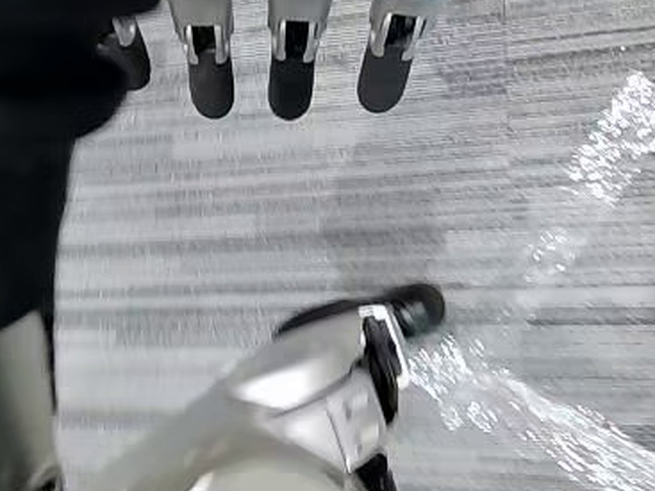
(1) Estimate the camera's range to pixel (477, 150). (Unit: cm) Roughly is fine. Format: JSON
Solution: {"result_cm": 57}
(2) Could you tell me how far apart pixel (38, 459) and pixel (616, 304) really are, in cm? Roughly is fine. Format: JSON
Solution: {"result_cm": 58}
(3) How far is it from pixel (477, 150) over to pixel (33, 422), in cm? Roughly is fine. Format: JSON
Solution: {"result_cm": 55}
(4) whether pixel (38, 459) is farther from the viewer than pixel (381, 133)
Format: JSON
Solution: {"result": false}
(5) What is the Euclidean distance between pixel (381, 133) and pixel (625, 106), in cm? Roughly is fine. Format: JSON
Solution: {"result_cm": 23}
(6) Compute the depth of pixel (616, 304) in camera coordinates. (Unit: cm) Roughly is fine. Format: JSON
Solution: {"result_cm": 57}
(7) distance from camera to pixel (625, 106), in cm? Roughly is fine. Format: JSON
Solution: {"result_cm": 56}
(8) does pixel (33, 422) sit further than 3 centimetres away from the lens
Format: JSON
Solution: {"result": true}
